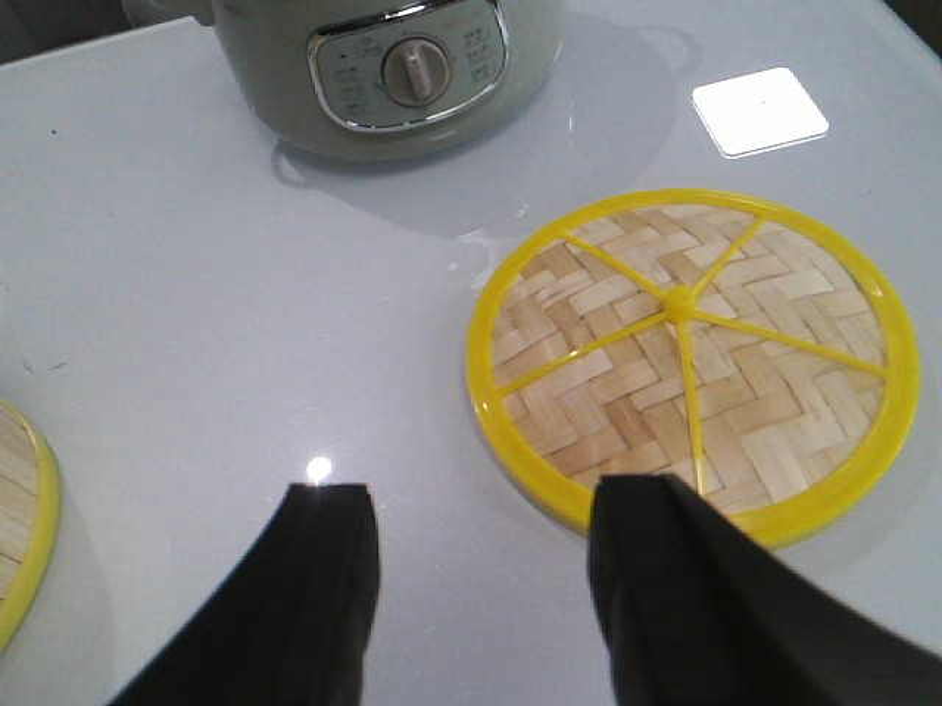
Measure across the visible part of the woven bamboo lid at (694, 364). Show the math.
Actual size ~ 21.5 cm
Opposite edges: (470, 347), (918, 381)
Size in pixels = sqrt((918 - 470)**2 + (381 - 347)**2) = 449 px
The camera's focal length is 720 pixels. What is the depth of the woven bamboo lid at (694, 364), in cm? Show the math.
Depth = focal length * actual size / size in pixels = 720 * 21.5 / 449 = 34.5 cm
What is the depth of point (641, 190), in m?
0.469
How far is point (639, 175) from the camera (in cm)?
47.7
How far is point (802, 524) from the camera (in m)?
0.313
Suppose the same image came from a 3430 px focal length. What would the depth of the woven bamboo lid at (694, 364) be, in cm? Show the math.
Depth = focal length * actual size / size in pixels = 3430 * 21.5 / 449 = 164.2 cm
